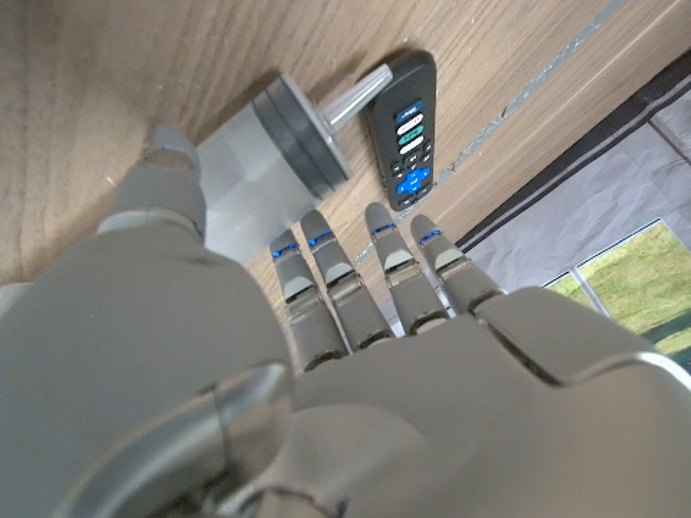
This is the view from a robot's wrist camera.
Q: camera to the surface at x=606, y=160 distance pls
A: 420 mm.
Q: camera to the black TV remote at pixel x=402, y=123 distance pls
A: 179 mm.
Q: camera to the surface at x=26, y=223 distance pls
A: 145 mm.
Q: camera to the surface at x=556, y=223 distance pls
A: 459 mm.
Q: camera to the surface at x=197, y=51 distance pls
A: 122 mm.
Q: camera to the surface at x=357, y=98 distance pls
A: 148 mm.
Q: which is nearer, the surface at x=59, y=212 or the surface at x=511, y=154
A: The surface at x=59, y=212.
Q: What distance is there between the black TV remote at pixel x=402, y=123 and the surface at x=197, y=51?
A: 102 mm.
